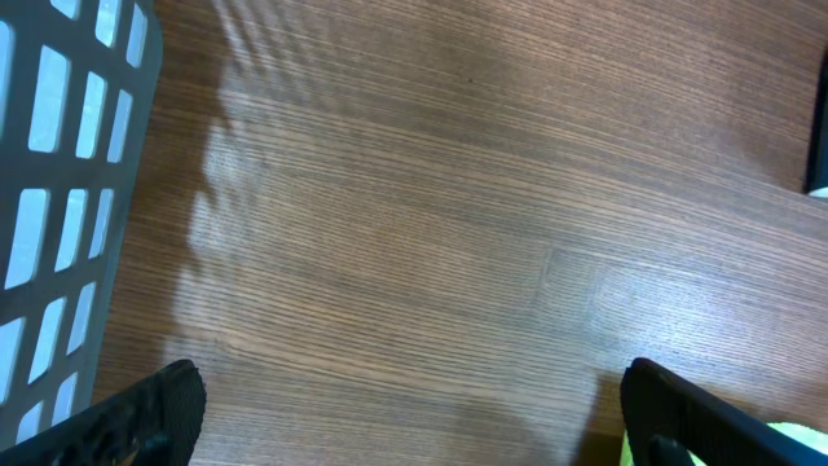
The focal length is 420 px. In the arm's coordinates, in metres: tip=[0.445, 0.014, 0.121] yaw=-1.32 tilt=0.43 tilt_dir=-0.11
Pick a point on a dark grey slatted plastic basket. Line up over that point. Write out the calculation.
Dark grey slatted plastic basket: at (79, 44)
Going straight down, the gripper lands at: (373, 283)
Gap right in the picture ≈ -0.098 m
Gap up in the picture ≈ 0.091 m
Picture right, in the arm's axes = (cos(yaw), sin(yaw)) = (cos(-1.32), sin(-1.32)) = (0.248, -0.969)
Picture up, in the arm's axes = (-sin(yaw), cos(yaw)) = (0.969, 0.248)
Move = gap right × picture right + gap up × picture up = -0.098 × (0.248, -0.969) + 0.091 × (0.969, 0.248) = (0.064, 0.118) m
Goal = tip + move = (0.445, 0.014) + (0.064, 0.118) = (0.509, 0.132) m
Distance to move = √(0.064² + 0.118²) = 0.134 m
Lined up already (within 0.02 m)? 0.134 ≥ 0.02, so no
